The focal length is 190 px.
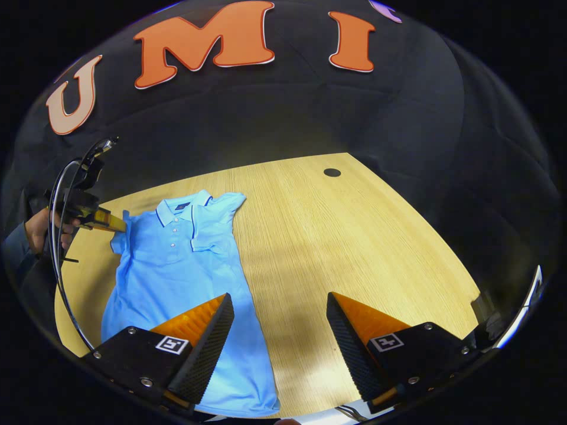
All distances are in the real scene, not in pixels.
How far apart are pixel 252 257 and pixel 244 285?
0.066m

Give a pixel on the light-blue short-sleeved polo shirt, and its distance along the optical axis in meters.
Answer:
(174, 277), 0.275 meters

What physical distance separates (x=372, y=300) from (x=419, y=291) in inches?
3.63

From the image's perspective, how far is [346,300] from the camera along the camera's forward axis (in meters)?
0.122

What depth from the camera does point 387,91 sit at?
425 millimetres

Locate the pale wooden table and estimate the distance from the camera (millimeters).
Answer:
(345,236), 343 millimeters

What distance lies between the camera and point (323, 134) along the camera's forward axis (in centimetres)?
56.8

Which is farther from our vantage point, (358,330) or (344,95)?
(344,95)

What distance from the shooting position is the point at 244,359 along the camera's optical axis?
0.561 ft

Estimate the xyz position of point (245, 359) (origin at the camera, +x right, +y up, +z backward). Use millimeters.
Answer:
(-47, -218, -171)

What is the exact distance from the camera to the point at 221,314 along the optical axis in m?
0.107

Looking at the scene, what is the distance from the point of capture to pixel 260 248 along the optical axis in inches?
13.16

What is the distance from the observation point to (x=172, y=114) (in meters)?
0.381

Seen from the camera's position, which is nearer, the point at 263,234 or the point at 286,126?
the point at 263,234

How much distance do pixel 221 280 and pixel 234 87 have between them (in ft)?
1.625

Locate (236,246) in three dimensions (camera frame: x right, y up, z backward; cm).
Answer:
(-8.6, -7.1, -33.6)

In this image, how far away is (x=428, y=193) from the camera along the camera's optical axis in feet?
1.854

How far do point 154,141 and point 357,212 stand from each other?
23.38 inches

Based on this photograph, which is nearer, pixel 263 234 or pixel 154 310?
pixel 154 310
